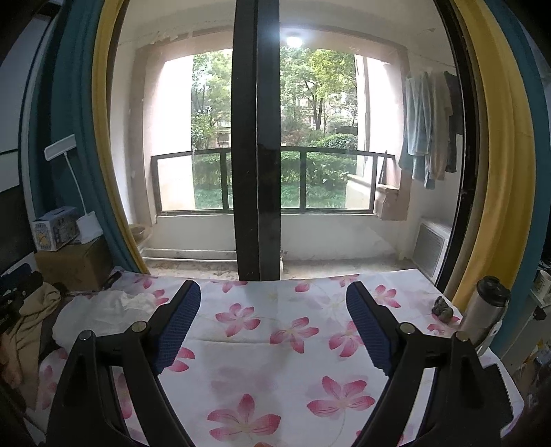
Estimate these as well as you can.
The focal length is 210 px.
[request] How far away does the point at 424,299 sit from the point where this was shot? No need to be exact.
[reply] From the viewpoint of this photo, the point at 424,299 is 424mm away.
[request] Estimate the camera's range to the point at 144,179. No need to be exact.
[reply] The point at 144,179 sits 1731mm from the camera.
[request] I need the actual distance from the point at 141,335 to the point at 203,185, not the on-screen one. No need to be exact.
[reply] The direct distance between the point at 141,335 and the point at 203,185 works out to 2022mm.
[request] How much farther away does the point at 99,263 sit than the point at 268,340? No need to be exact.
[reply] The front-to-back separation from the point at 268,340 back to the point at 99,263 is 107mm.
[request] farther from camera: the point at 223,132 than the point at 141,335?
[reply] Yes.
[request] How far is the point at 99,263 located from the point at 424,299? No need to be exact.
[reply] The point at 424,299 lies at a distance from the point at 99,263 of about 929mm.
